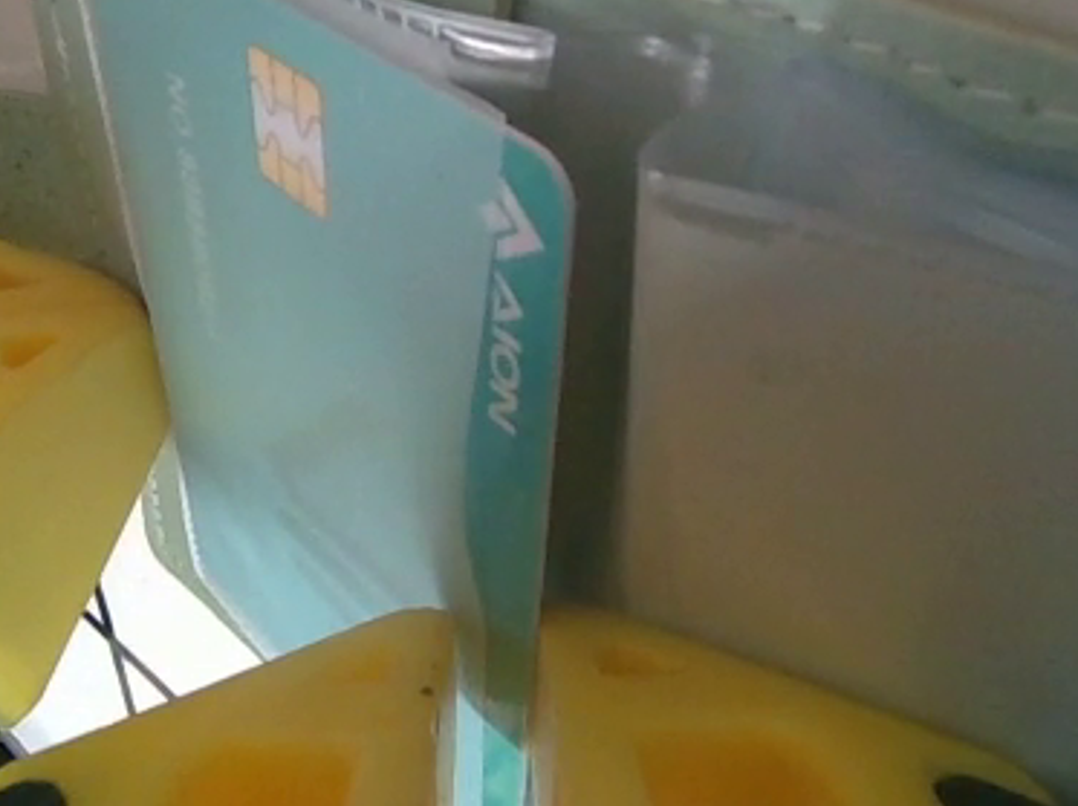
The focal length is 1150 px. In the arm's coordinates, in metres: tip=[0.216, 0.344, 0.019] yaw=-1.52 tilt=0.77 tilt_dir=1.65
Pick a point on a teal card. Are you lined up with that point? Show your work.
Teal card: pixel (351, 241)
Spot straight below the gripper: (495, 661)
Offset right in the picture ~ -0.012 m
Offset up in the picture ~ 0.036 m
Picture right, in the arm's axes = (cos(yaw), sin(yaw)) = (cos(-1.52), sin(-1.52)) = (0.051, -0.999)
Picture up, in the arm's axes = (-sin(yaw), cos(yaw)) = (0.999, 0.051)
Move = offset right * picture right + offset up * picture up = -0.012 * (0.051, -0.999) + 0.036 * (0.999, 0.051) = (0.035, 0.014) m
New position = tip + move = (0.216, 0.344) + (0.035, 0.014) = (0.251, 0.358) m
Length of the move = sqrt(0.035**2 + 0.014**2) = 0.038 m
Lined up (within 0.02 m)? 0.038 >= 0.02, so no
